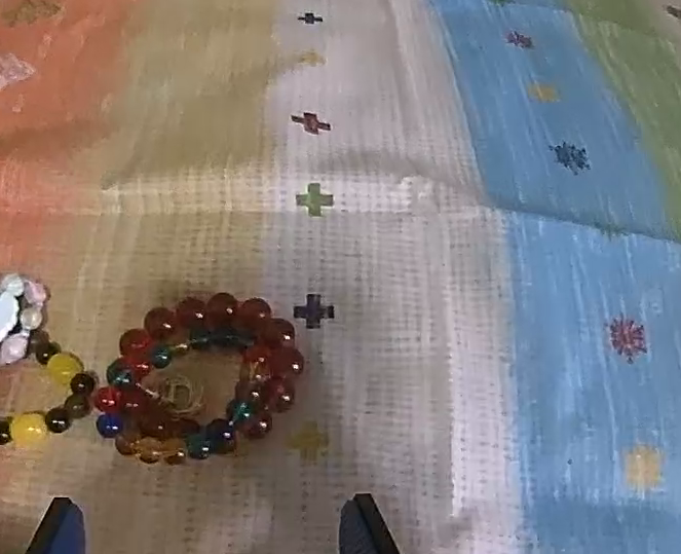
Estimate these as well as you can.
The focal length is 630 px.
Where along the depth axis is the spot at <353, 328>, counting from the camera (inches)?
9.9 inches
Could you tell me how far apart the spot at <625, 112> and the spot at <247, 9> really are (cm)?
24.9 centimetres
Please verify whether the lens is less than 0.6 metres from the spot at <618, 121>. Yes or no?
yes
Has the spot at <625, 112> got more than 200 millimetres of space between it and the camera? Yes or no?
yes
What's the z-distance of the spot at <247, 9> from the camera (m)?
0.387 metres
